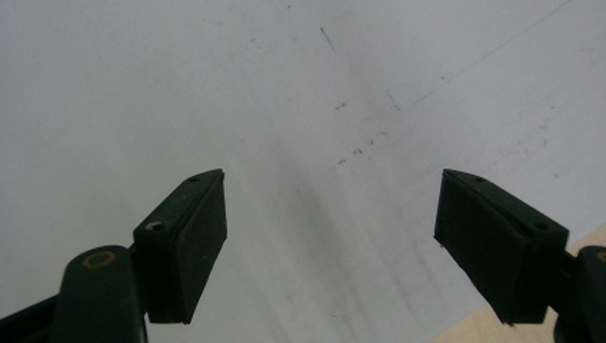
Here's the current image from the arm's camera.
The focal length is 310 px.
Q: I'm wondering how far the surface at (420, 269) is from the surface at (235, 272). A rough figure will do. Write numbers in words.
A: four inches
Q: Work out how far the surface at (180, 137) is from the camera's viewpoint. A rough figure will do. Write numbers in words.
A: seven inches
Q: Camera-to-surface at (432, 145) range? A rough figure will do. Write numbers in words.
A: seven inches
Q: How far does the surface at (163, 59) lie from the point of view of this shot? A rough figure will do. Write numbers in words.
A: seven inches
